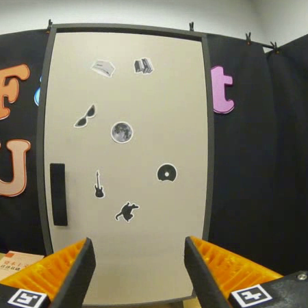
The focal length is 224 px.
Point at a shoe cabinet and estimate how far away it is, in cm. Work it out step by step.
Location: (164, 97)
Edge pixels: (40, 164), (212, 169)
Apparent span = √((212 - 40)² + (169 - 164)²) = 172 px
True span ≈ 38.7 cm
Depth = focal length × true span / apparent span = 224 × 38.7 / 172 = 50.4 cm
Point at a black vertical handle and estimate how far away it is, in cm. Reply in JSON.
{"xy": [59, 194], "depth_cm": 44.4}
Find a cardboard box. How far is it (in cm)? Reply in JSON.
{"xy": [13, 264], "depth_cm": 59.7}
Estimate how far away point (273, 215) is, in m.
1.07
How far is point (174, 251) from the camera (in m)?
0.49
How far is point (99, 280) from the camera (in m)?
0.47
